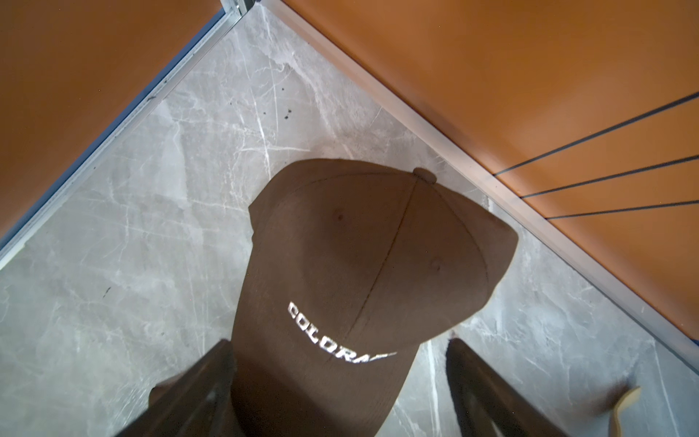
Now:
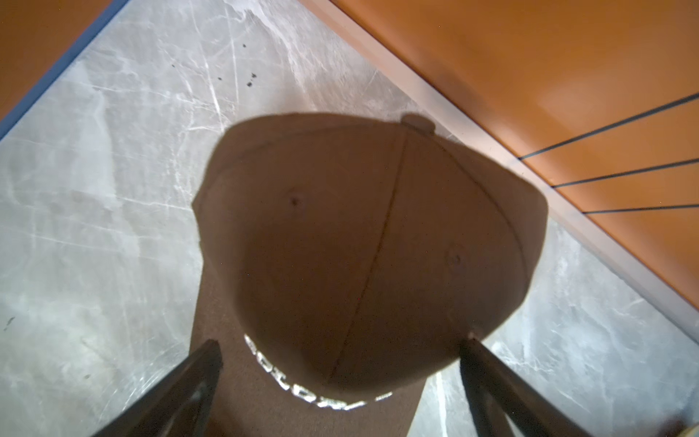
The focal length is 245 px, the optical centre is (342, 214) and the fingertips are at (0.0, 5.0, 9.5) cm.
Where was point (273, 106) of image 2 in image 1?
[304, 134]
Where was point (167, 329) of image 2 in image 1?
[222, 300]
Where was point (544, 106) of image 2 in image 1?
[505, 137]
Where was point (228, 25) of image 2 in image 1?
[271, 74]
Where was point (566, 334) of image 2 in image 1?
[530, 313]
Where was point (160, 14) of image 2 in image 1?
[222, 66]
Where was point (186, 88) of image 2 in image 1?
[240, 120]
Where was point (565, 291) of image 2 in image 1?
[529, 278]
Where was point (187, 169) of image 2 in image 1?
[239, 179]
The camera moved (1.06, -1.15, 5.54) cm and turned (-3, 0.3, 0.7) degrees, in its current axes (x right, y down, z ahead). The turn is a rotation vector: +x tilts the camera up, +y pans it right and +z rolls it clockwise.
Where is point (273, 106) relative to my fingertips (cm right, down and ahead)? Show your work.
Same point in image 1: (304, 134)
Lens distortion: small
With the camera's turn undone = (304, 134) rotated by (3, -0.3, -0.7) degrees = (301, 120)
Shift in x = 301 - 273 = 28 px
Pixels from centre = 301 - 342 = -41 px
Depth = (focal length * move right - pixels from centre * move ahead) / shift = (245 * 1.06 - (-41) * 5.54) / 28 = (259.7 - (-227.14)) / 28 = 486.84 / 28 = 17.4 cm
Right of the camera: about -4.9 cm
Down from the camera: about -7.2 cm
From the fingertips = (right, down, depth) - fingertips = (-4.9, -7.2, 17.4) - (0.0, 5.0, 9.5) = (-4.9, -12.2, 7.9) cm
Between the fingers? no
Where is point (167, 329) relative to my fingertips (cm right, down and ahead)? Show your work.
Same point in image 1: (222, 300)
Lens distortion: small
With the camera's turn undone = (222, 300) rotated by (3, -0.3, -0.7) degrees = (223, 287)
Shift in x = 223 - 167 = 56 px
Pixels from centre = 223 - 342 = -119 px
Depth = (focal length * move right - pixels from centre * move ahead) / shift = (245 * 1.06 - (-119) * 5.54) / 56 = (259.7 - (-659.26)) / 56 = 918.96 / 56 = 16.4 cm
Right of the camera: about -11.7 cm
Down from the camera: about 7.3 cm
From the fingertips = (right, down, depth) - fingertips = (-11.7, 7.3, 16.4) - (0.0, 5.0, 9.5) = (-11.7, 2.3, 6.9) cm
Between the fingers? no
